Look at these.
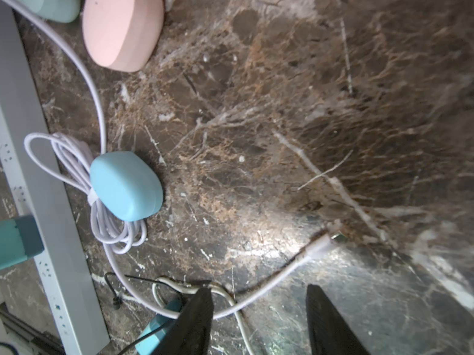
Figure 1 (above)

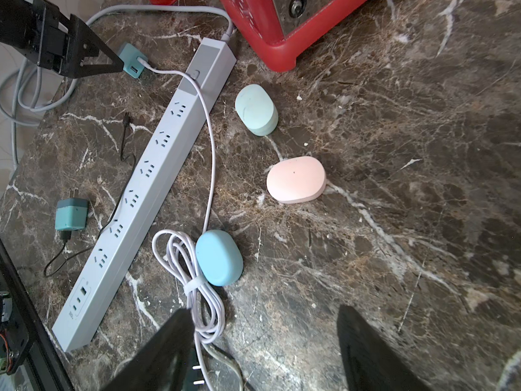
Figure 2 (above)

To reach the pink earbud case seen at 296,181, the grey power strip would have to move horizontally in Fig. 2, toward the right.
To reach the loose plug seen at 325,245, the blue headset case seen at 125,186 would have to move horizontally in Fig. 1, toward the right.
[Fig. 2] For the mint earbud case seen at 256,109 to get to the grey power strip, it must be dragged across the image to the left.
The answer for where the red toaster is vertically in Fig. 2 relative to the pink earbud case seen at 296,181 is up.
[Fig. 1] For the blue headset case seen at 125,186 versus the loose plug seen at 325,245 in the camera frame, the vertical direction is up.
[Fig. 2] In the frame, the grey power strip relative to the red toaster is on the left.
